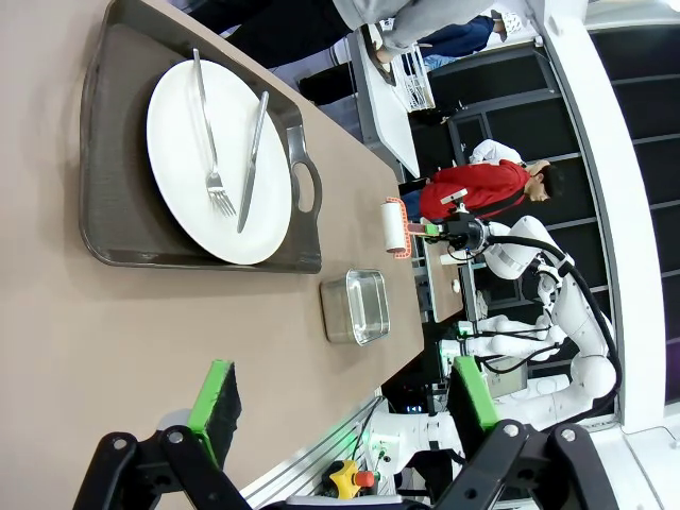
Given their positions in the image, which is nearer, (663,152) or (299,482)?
(299,482)

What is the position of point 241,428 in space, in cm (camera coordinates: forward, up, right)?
(40.1, -19.1, -11.0)

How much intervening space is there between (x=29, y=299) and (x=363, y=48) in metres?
1.409

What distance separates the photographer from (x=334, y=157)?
2.574 feet

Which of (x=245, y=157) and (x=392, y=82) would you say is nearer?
(x=245, y=157)

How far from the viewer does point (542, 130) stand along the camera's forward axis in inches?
173.02

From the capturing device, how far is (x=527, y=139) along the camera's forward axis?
450.8 cm

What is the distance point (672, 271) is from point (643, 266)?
1.406 ft

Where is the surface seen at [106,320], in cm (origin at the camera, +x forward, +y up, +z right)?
(28.0, -5.0, -19.4)

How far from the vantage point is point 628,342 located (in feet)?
11.765

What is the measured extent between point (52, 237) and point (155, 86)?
7.30 inches

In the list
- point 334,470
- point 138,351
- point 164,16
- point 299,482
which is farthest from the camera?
point 334,470

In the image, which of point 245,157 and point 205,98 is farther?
point 245,157

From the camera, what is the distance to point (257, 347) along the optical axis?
1.502 ft

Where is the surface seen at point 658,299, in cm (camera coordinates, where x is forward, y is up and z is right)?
(341.1, -45.0, 375.4)

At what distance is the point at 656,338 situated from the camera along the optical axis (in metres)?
3.396

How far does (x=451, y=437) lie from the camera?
0.956 meters

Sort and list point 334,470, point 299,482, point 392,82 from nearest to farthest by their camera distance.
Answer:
point 299,482
point 334,470
point 392,82

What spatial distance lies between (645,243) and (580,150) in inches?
57.27

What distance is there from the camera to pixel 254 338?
45.8 centimetres

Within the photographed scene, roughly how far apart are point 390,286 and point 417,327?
252 mm

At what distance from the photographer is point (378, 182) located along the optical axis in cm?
105.6

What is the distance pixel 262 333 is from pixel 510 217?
4.877 meters
